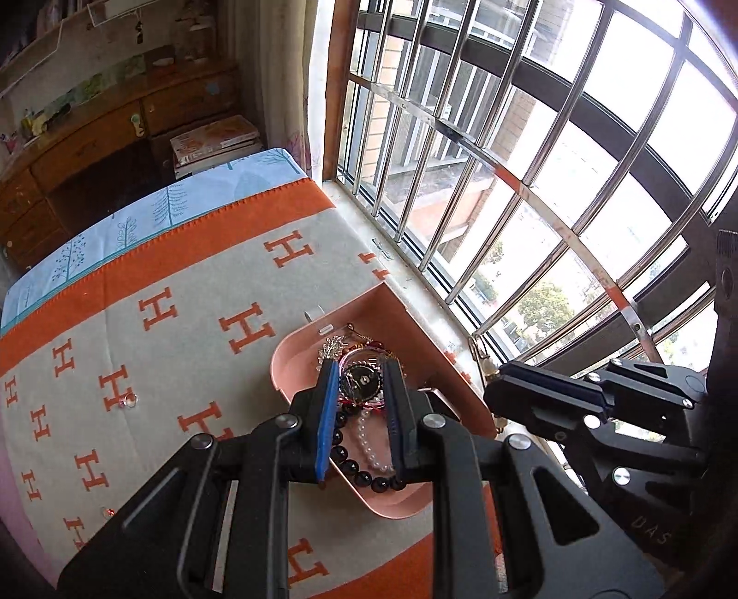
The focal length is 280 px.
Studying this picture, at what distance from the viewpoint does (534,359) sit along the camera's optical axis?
1.828 feet

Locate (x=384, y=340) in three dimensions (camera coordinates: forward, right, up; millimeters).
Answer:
(280, 23, -51)

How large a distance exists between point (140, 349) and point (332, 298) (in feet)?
0.74

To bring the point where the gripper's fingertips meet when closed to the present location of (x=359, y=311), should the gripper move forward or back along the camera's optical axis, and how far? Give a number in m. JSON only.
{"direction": "forward", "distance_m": 0.144}

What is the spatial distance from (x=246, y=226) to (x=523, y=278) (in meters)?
0.51

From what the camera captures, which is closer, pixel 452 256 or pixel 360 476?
pixel 360 476

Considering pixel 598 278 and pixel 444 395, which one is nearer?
pixel 444 395

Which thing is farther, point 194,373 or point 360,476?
point 194,373

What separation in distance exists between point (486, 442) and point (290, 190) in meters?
0.40

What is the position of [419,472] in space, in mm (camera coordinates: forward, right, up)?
(65, 16, -51)

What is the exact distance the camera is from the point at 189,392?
224mm

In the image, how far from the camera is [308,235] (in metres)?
0.35

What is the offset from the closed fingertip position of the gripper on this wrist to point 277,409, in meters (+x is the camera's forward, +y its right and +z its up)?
(0.102, -0.076, -0.074)

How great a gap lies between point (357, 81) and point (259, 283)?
26.32 inches

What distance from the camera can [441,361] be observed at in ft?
0.78

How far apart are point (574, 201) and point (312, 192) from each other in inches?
16.30

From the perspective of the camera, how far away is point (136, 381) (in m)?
0.21

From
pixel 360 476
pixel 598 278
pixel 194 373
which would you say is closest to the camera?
pixel 360 476

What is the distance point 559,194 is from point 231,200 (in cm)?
51.6

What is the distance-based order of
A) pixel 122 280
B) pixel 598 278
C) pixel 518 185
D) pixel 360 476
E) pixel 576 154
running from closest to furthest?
pixel 360 476
pixel 122 280
pixel 576 154
pixel 598 278
pixel 518 185

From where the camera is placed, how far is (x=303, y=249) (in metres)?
0.33

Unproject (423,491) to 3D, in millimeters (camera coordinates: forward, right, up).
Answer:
(195, 53, -176)

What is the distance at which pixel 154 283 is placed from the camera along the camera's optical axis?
0.28 meters

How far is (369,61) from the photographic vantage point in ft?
1.97

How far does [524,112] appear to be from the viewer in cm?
35.0

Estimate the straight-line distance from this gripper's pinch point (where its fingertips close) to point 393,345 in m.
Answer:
0.15

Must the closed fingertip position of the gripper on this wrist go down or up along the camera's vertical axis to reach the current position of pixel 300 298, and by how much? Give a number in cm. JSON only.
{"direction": "up", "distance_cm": 2.5}
